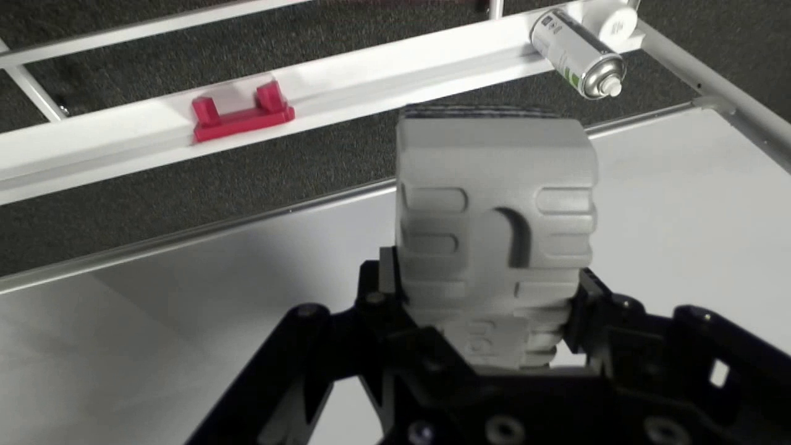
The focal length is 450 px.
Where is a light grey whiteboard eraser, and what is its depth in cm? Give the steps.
Position in the image: (494, 163)
Endpoints: (395, 236), (589, 239)
Apparent size = √((589 - 395)² + (239 - 236)²) = 194 px
True size ≈ 5.6 cm
Depth = focal length × true size / apparent size = 450 × 5.6 / 194 = 13.0 cm
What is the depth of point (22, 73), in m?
1.225
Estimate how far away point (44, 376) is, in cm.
45.5
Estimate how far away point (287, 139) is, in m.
1.803
